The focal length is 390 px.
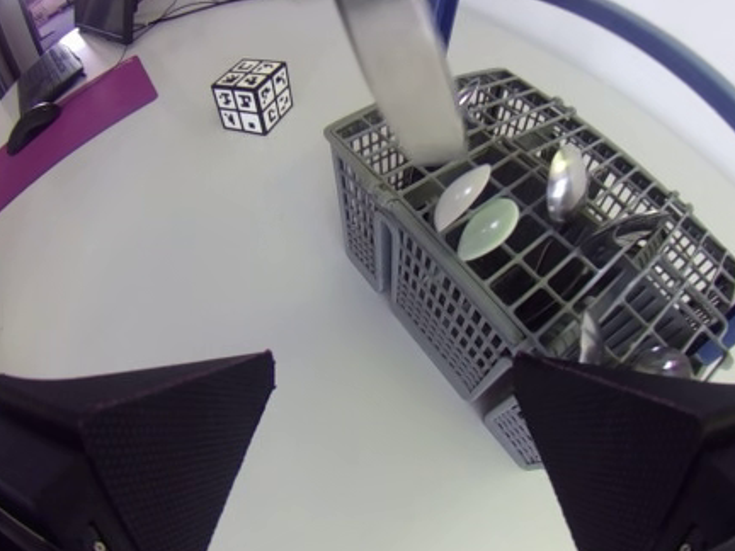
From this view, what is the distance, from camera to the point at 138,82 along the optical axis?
483 millimetres

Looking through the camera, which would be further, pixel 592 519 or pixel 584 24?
pixel 584 24

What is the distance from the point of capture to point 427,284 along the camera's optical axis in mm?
189

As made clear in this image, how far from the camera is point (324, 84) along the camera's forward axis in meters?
0.43

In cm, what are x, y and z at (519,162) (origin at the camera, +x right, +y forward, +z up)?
(7.6, 17.8, 5.7)

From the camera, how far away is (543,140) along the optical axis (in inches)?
7.65

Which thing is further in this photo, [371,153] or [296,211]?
[296,211]

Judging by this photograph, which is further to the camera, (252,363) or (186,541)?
(252,363)

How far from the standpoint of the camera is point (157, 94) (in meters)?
0.45

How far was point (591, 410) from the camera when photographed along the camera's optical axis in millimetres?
62

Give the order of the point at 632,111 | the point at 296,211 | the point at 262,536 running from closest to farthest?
the point at 262,536, the point at 296,211, the point at 632,111

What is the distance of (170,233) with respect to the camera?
1.051ft

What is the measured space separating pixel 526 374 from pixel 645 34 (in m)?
0.12

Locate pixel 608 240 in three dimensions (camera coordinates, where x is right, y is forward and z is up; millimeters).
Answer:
(101, 141, 14)

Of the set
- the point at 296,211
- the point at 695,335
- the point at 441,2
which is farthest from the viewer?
the point at 296,211

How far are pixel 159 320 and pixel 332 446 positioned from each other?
0.548 ft

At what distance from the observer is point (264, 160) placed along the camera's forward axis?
363mm

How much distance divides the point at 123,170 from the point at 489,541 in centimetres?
49.1

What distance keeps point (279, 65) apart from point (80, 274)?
0.29 m

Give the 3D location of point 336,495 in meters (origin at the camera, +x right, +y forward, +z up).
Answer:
(-0.022, 0.210, -0.135)

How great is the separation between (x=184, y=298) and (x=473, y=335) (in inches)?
8.85

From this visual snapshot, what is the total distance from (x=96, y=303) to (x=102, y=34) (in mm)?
798

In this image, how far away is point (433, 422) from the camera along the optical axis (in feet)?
0.76
